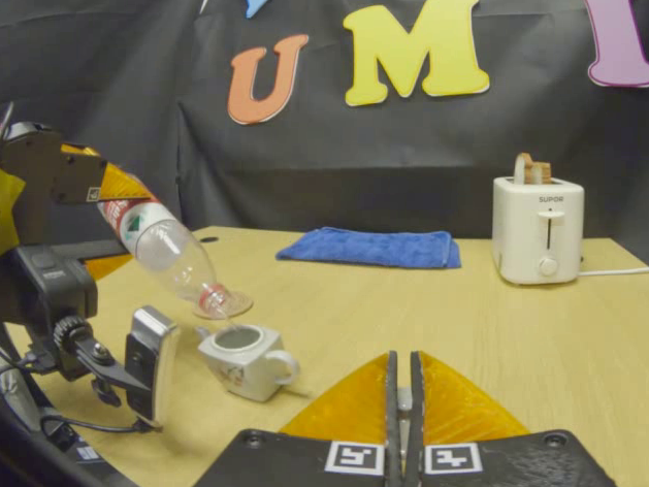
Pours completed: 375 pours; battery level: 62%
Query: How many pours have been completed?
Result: 375 pours
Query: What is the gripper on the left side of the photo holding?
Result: A clear plastic bottle
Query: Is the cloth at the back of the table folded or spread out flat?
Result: Folded
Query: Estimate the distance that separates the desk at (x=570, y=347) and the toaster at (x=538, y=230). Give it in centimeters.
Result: 19.6
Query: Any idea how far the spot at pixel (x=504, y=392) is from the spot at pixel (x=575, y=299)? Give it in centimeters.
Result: 22.3
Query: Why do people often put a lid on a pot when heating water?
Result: A lid keeps heat in, so the water boils faster.
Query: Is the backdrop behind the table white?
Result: No, the backdrop is black.
